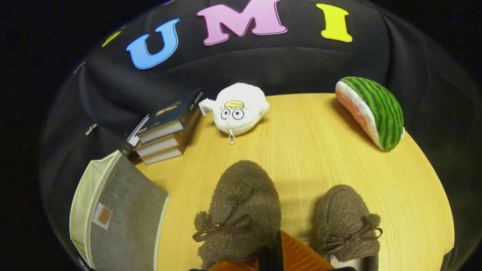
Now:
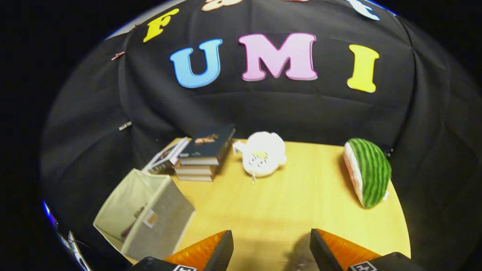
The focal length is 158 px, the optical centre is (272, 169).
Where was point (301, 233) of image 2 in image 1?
[313, 196]
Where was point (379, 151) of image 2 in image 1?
[379, 84]
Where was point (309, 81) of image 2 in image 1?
[279, 34]
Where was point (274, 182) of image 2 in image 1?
[259, 137]
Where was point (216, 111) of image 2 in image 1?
[179, 83]
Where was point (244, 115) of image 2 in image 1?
[211, 78]
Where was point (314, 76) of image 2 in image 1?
[284, 30]
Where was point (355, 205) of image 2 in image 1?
[371, 149]
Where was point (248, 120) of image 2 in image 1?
[217, 82]
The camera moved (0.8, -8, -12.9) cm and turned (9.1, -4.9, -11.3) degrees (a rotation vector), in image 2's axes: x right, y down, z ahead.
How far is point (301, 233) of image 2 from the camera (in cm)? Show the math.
Same point in image 1: (313, 196)
Lens distortion: too large to triangulate
Depth by eye ~ 37.6 cm
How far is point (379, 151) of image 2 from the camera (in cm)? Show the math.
Same point in image 1: (379, 84)
Lens distortion: too large to triangulate
Depth by eye ~ 42.9 cm
